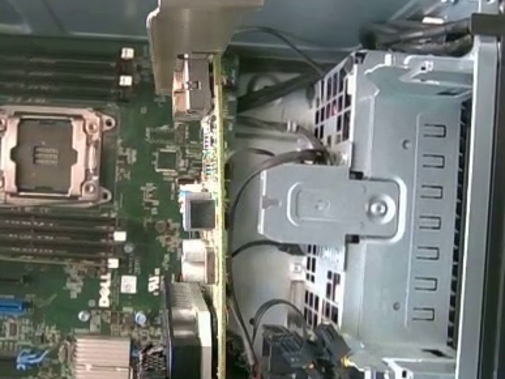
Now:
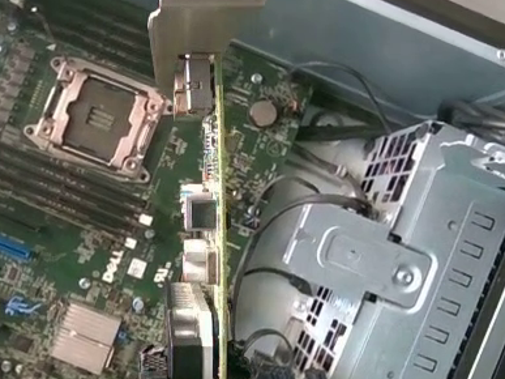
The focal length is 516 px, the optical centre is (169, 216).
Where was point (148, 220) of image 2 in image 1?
[122, 235]
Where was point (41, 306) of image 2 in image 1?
[50, 351]
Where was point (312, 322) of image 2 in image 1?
[311, 279]
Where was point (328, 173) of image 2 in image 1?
[279, 132]
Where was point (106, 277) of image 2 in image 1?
[102, 303]
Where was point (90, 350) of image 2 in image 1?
[110, 377]
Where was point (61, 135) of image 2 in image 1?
[14, 182]
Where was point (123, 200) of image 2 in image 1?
[93, 225]
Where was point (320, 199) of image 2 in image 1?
[275, 161]
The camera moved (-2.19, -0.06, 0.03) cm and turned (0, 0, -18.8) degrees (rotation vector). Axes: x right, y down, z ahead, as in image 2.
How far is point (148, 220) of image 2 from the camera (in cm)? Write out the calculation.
Match in image 1: (122, 235)
Lens distortion: small
Corrected for the turn = (122, 235) rotated by (0, 0, 18.8) degrees = (118, 219)
Shift in x = 118 − 148 = -30 px
Pixels from centre = 118 − 169 = -51 px
Depth = (focal length × move right − pixels from centre × move ahead) / shift = (516 × (-2.19) − (-51) × 0.03) / (-30) = (-1130.04 − (-1.53)) / (-30) = -1128.51 / (-30) = 37.6 cm
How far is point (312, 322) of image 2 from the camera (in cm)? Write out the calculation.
Match in image 1: (311, 279)
Lens distortion: small
Corrected for the turn = (311, 279) rotated by (0, 0, 18.8) degrees = (283, 321)
Shift in x = 283 − 312 = -29 px
Pixels from centre = 283 − 169 = 114 px
Depth = (focal length × move right − pixels from centre × move ahead) / shift = (516 × (-2.19) − 114 × 0.03) / (-29) = (-1130.04 − 3.42) / (-29) = -1133.46 / (-29) = 39.1 cm
